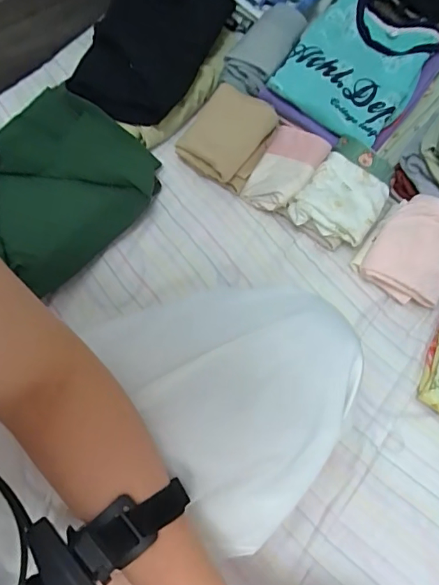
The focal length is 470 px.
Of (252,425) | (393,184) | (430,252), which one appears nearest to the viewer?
(252,425)

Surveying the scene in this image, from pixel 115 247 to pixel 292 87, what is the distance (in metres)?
0.287

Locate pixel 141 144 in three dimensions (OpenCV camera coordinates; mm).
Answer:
(-98, -186, 604)

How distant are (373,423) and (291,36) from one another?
48.1 cm

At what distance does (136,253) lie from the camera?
562mm

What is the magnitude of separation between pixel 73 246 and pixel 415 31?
1.621ft

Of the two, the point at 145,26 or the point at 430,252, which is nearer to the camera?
the point at 430,252

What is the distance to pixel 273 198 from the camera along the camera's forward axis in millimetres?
539

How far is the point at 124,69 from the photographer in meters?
0.593

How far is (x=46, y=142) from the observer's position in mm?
574

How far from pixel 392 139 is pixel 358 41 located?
5.21 inches

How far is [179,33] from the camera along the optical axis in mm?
650

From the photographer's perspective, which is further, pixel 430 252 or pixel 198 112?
pixel 198 112

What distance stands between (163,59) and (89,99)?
12.0 cm

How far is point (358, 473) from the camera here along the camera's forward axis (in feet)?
1.484

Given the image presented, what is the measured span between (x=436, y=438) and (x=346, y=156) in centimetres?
32.4

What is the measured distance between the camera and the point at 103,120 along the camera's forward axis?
588mm

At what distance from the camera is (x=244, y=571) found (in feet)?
1.390

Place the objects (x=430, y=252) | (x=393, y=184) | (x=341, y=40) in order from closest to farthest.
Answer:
1. (x=430, y=252)
2. (x=393, y=184)
3. (x=341, y=40)

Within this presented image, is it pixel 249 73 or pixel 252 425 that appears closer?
pixel 252 425

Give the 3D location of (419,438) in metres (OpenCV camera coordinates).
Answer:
(0.204, 0.149, 0.465)

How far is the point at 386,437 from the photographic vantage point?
46.6 cm

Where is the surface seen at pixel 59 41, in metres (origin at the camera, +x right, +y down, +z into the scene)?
(-0.215, -0.336, 0.655)
